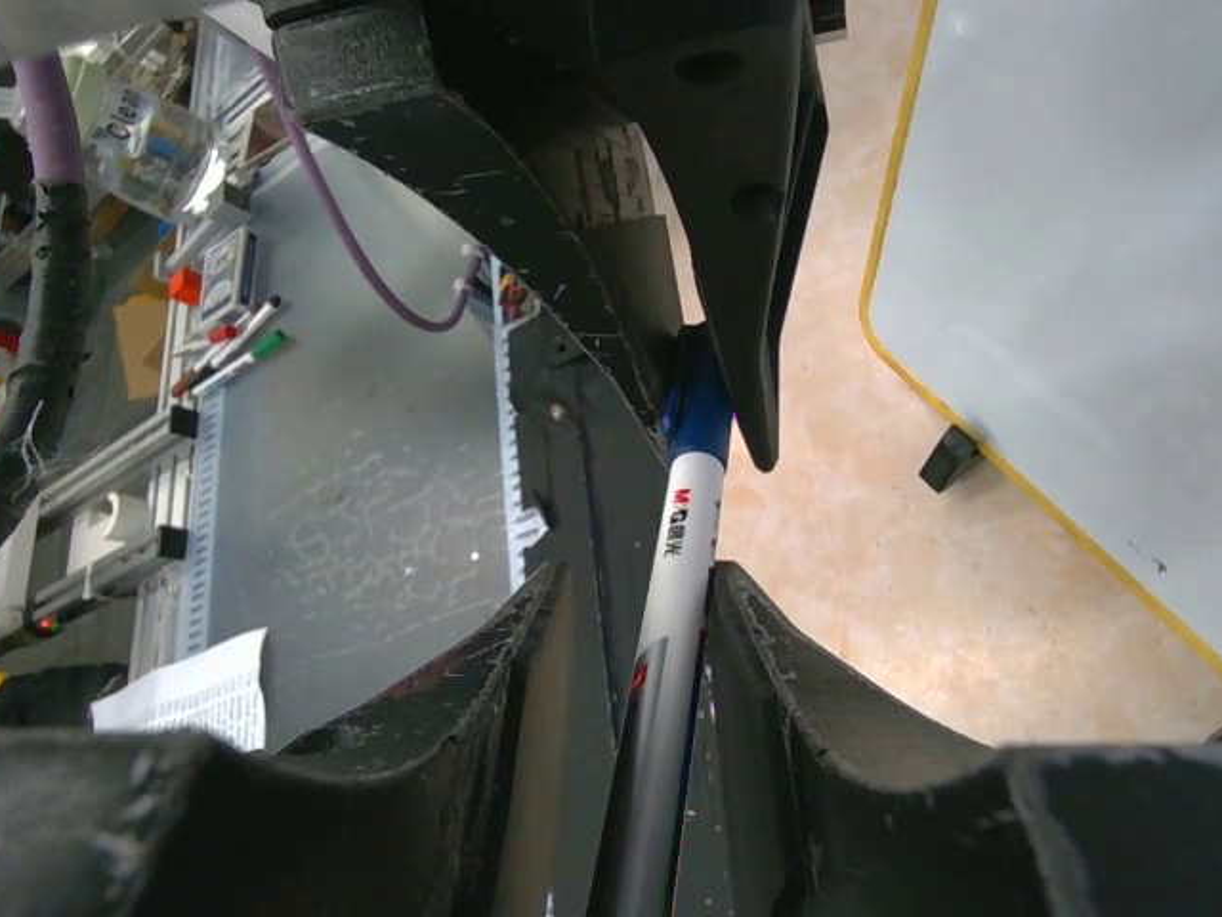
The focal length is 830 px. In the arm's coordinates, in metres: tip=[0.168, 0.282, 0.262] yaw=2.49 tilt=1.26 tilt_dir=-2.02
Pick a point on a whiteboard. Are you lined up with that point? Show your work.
Whiteboard: at (1171, 297)
Spot straight below the gripper: (965, 675)
Offset right in the picture ≈ 0.097 m
Offset up in the picture ≈ 0.094 m
Picture right, in the arm's axes = (cos(yaw), sin(yaw)) = (cos(2.49), sin(2.49)) = (-0.795, 0.606)
Picture up, in the arm's axes = (-sin(yaw), cos(yaw)) = (-0.606, -0.795)
Move = offset right · picture right + offset up · picture up = 0.097 · (-0.795, 0.606) + 0.094 · (-0.606, -0.795) = (-0.134, -0.016) m
Goal = tip + move = (0.168, 0.282) + (-0.134, -0.016) = (0.034, 0.266) m
Distance to move = √((-0.134)² + (-0.016)²) = 0.135 m
Lined up (within 0.02 m)? 0.135 ≥ 0.02, so no
